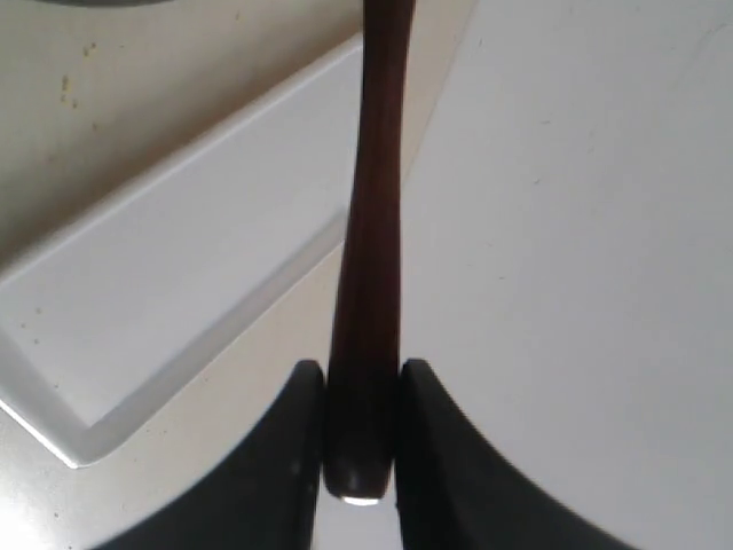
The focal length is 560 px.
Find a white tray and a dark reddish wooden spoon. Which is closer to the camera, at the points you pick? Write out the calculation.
White tray: at (139, 292), depth ≈ 28.2 cm
Dark reddish wooden spoon: at (364, 344), depth ≈ 10.5 cm
Comparison: 10.5 < 28.2
Answer: dark reddish wooden spoon
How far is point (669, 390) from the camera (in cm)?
46.1
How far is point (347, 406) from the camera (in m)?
0.10
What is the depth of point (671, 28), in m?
0.34
